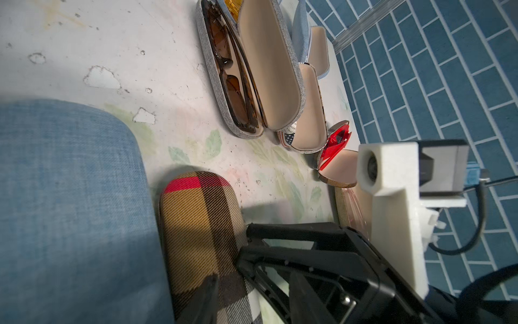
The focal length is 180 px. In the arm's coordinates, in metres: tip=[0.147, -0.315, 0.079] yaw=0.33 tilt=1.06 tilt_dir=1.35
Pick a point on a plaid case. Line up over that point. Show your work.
Plaid case: pixel (204, 235)
Spot straight below the gripper: (217, 269)
Offset right in the image ≈ -0.011 m
Offset up in the image ≈ 0.020 m
Image right, in the arm's axes = (cos(yaw), sin(yaw)) = (cos(0.33), sin(0.33)) = (0.946, 0.324)
Image up, in the arm's axes = (-sin(yaw), cos(yaw)) = (-0.324, 0.946)
Move = offset right · image right + offset up · image up = -0.011 · (0.946, 0.324) + 0.020 · (-0.324, 0.946) = (-0.017, 0.015) m
Target = tip + move = (0.147, -0.315) + (-0.017, 0.015) = (0.130, -0.300) m
Length of the move = √((-0.017)² + 0.015²) = 0.023 m
Lined up before moving (within 0.02 m)? 0.023 ≥ 0.02, so no
